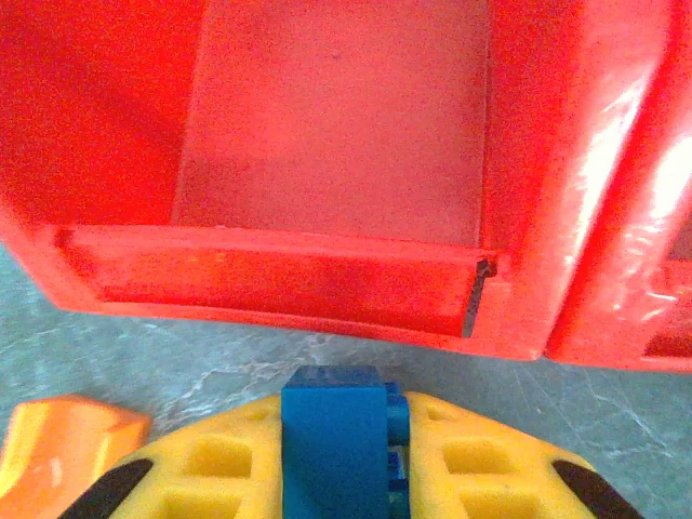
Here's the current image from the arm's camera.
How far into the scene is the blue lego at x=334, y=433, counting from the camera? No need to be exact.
8 cm
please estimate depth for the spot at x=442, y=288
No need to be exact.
8 cm
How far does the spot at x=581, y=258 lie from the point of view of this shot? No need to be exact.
7 cm
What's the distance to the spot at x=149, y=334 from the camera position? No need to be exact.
14 cm
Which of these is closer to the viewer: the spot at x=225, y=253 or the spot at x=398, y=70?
the spot at x=225, y=253
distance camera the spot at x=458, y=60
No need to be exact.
13 cm
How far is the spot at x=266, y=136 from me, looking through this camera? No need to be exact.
14 cm
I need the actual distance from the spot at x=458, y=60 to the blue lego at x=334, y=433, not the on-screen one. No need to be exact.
11 cm
